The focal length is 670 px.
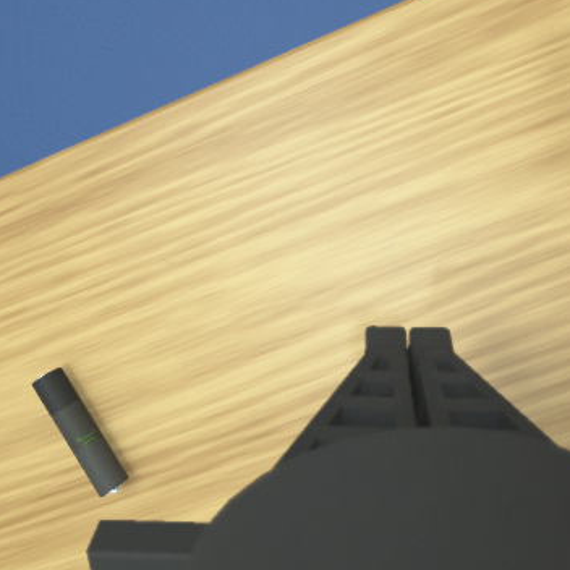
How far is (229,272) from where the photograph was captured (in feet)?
0.73

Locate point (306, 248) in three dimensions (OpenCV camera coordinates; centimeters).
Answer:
(0.7, -1.2, 21.6)

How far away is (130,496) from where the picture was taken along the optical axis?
0.24m

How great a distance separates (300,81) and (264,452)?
0.12 meters

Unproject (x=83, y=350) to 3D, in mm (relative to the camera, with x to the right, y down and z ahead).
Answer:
(-68, 22, 238)

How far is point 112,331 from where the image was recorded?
235mm

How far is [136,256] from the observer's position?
0.23m

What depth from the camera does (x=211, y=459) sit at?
0.757 feet

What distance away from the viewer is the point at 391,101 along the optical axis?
0.670ft

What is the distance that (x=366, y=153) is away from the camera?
0.682 ft

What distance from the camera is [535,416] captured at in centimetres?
20.3

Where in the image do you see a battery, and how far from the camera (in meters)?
[80,431], 0.230 meters
